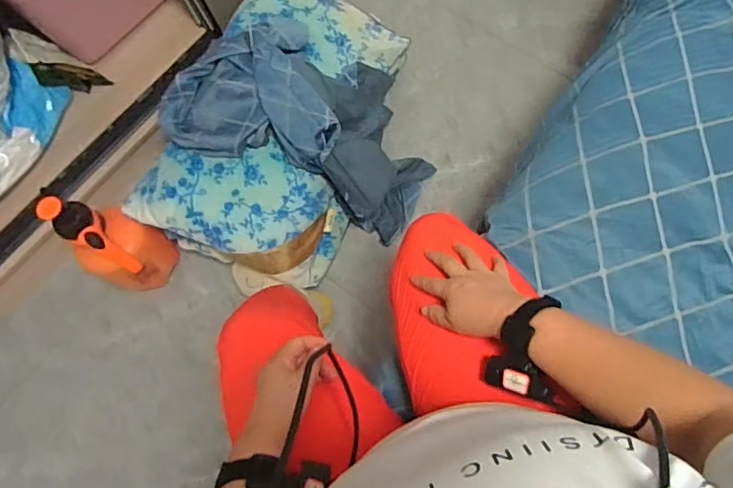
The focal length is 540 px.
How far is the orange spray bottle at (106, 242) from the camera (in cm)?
108.3
